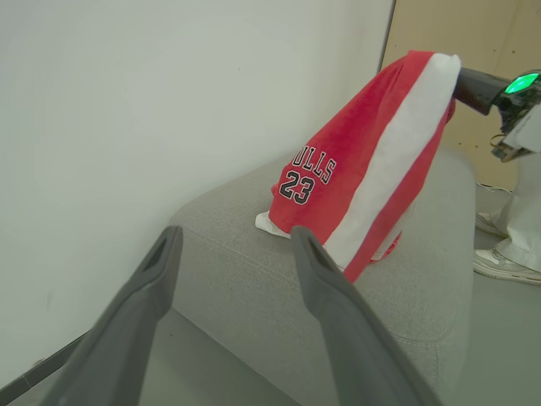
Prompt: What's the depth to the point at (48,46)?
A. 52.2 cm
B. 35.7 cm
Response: B

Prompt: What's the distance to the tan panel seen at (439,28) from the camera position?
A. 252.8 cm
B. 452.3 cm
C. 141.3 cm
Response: C

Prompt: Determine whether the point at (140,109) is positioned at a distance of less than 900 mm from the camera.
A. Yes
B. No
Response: A

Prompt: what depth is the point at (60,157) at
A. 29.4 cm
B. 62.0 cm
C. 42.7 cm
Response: C

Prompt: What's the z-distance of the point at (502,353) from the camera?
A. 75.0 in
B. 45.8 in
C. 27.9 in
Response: C

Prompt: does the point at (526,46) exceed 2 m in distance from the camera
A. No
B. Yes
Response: A

